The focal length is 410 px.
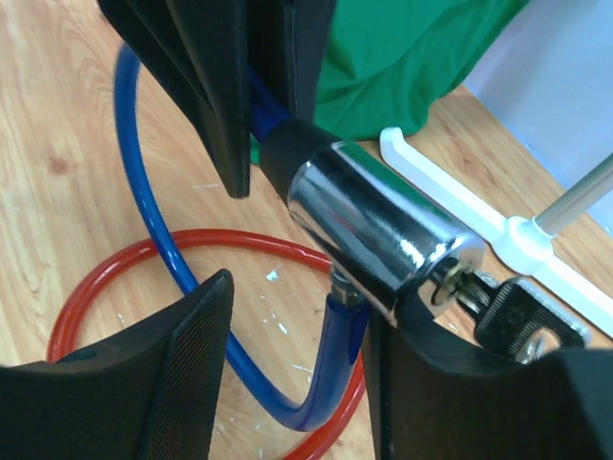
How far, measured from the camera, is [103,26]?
410 mm

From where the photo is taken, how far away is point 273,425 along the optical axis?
0.806ft

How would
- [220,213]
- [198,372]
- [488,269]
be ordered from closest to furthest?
1. [198,372]
2. [220,213]
3. [488,269]

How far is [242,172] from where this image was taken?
13.5 centimetres

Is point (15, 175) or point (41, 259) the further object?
point (15, 175)

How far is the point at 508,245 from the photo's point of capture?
406 mm

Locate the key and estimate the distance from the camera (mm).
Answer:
(523, 321), 74 mm

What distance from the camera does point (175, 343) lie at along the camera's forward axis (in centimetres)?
8.5

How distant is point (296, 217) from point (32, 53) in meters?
0.377

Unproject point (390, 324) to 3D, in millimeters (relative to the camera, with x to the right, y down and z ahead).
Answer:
(19, 21, 91)

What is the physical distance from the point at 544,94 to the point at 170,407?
646 millimetres

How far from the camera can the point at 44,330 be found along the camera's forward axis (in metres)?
0.231

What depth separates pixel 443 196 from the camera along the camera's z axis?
428 mm

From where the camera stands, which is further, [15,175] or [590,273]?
[590,273]

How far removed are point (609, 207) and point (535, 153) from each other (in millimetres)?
121

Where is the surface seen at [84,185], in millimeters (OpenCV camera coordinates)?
(-159, -32, 295)

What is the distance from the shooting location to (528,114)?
590 millimetres

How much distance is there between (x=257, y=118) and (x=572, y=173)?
0.591m
